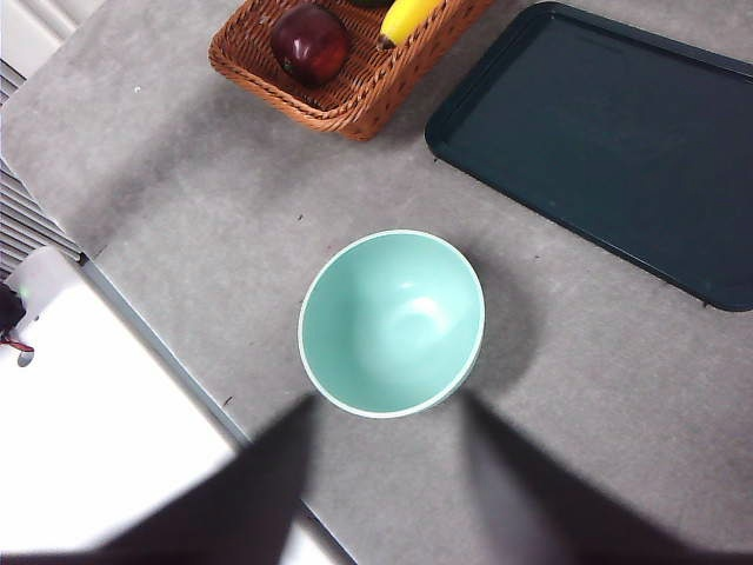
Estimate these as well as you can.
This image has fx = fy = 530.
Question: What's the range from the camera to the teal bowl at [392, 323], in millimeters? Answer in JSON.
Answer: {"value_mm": 381}

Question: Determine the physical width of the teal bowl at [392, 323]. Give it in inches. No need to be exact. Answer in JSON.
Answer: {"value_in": 5}

